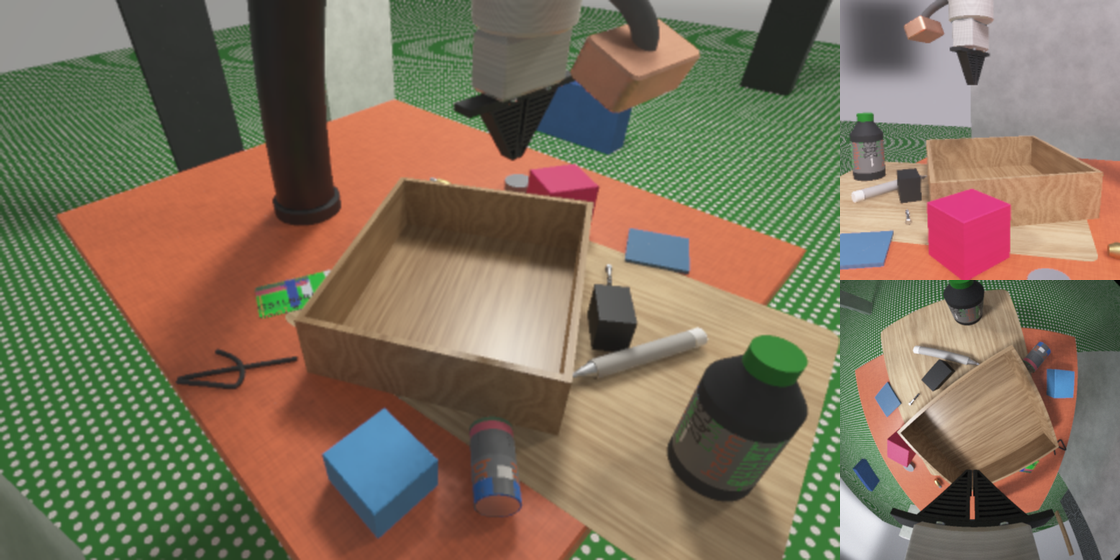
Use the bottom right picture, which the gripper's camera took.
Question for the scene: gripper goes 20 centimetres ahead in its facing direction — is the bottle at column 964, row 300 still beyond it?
No.
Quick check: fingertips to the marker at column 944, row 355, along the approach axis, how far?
Around 16 centimetres.
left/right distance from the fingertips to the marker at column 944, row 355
Left 5 centimetres.
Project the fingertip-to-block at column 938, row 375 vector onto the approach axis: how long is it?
Around 14 centimetres.
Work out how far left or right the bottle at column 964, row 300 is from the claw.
Left 1 centimetre.
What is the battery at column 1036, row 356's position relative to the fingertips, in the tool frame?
Right 12 centimetres / up 12 centimetres / forward 14 centimetres.
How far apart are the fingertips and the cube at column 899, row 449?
Around 22 centimetres.
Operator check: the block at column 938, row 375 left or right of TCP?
Left.
